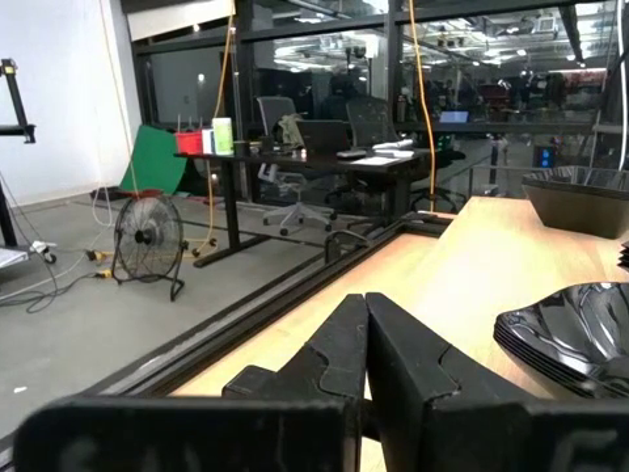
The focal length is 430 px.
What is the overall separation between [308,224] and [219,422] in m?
4.012

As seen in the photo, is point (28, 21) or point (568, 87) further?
point (28, 21)

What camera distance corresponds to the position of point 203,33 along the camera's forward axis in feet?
14.709

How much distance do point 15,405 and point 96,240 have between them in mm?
2278

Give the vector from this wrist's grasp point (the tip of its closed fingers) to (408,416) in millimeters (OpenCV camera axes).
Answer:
(2, 9, -43)

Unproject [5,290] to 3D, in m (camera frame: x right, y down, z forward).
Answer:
(-2.043, 0.361, 2.833)

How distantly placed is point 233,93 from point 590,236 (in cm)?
396.5

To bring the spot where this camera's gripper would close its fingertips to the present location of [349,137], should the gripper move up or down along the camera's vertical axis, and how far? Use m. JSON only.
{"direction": "up", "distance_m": 0.750}

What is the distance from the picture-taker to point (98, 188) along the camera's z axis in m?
4.943

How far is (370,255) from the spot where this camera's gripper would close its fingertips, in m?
0.594

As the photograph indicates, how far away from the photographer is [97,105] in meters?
4.778

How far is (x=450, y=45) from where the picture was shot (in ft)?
11.766

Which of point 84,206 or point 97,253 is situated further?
point 84,206

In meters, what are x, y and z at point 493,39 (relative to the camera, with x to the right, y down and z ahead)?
(1.475, -1.616, 3.446)

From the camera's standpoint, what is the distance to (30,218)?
442.7 centimetres

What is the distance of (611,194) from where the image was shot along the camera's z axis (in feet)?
2.000

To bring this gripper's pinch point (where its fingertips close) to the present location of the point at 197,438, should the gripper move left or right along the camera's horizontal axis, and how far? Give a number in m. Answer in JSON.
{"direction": "left", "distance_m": 0.023}

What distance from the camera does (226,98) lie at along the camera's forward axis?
13.961 feet

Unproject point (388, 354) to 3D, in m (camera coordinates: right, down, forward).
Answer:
(0.013, 0.021, 0.076)

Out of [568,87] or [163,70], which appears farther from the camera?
[163,70]

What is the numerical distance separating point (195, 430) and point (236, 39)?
15.376ft

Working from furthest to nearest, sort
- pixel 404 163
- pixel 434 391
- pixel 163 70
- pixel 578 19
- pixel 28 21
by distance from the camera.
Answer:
pixel 163 70, pixel 28 21, pixel 578 19, pixel 404 163, pixel 434 391

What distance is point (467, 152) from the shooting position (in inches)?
144.49

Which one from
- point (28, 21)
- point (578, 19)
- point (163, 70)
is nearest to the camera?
point (578, 19)

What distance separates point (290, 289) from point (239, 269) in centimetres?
257.3

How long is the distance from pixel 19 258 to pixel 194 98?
2510mm

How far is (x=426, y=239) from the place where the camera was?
2.574 feet
